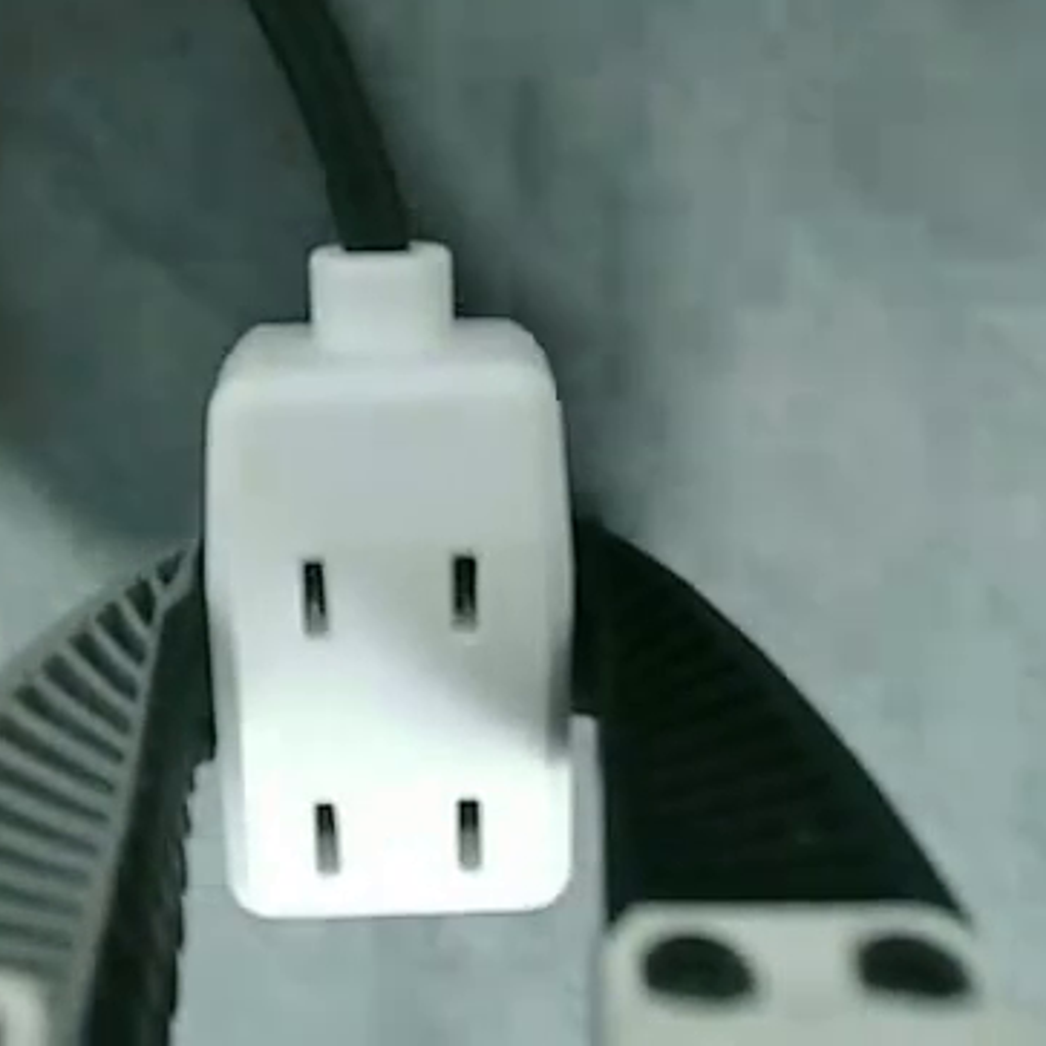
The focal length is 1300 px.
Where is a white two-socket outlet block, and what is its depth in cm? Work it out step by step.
Location: (390, 505)
Opposite edges: (390, 255), (390, 914)
Span in the image = 914 - 255 = 659 px
Real span ≈ 6.0 cm
Depth = focal length * real span / span in the image = 1300 * 6.0 / 659 = 11.8 cm
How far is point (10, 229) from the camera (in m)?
0.129
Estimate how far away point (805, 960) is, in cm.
7.4
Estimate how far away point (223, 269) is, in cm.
13.1
